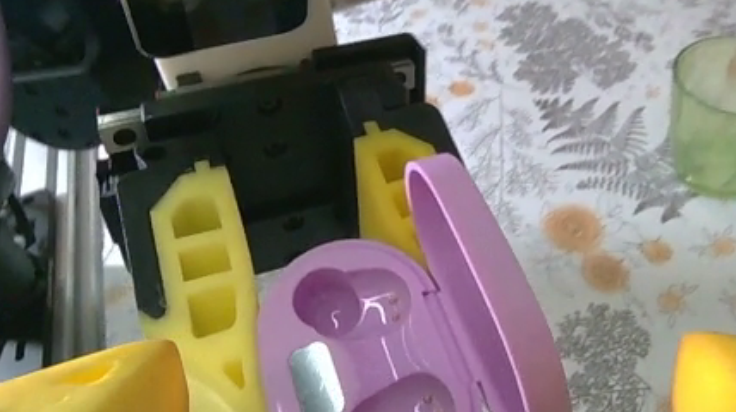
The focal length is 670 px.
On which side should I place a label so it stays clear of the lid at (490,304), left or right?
Left.

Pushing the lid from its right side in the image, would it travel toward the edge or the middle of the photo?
The middle.

